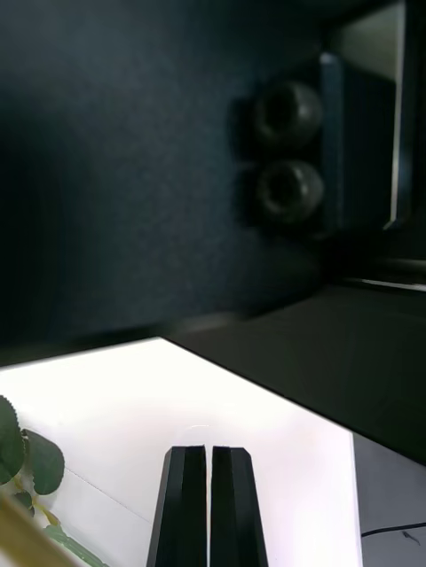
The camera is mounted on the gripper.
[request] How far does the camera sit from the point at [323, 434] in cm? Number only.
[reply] 45
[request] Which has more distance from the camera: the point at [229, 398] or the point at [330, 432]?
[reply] point at [330, 432]
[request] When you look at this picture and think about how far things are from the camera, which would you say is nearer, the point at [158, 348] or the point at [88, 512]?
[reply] point at [88, 512]
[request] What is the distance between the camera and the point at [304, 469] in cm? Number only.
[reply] 39
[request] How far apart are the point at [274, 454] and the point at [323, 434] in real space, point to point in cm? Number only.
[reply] 10
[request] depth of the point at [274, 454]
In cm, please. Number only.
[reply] 38
